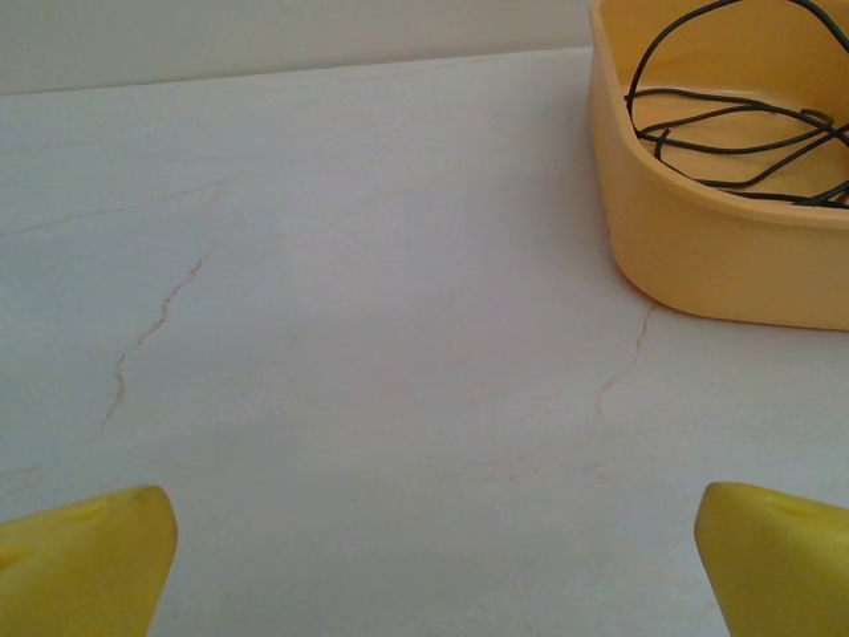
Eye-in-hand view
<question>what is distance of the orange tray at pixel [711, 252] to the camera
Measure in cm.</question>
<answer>18.6 cm.</answer>
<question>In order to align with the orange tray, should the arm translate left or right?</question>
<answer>Right.</answer>
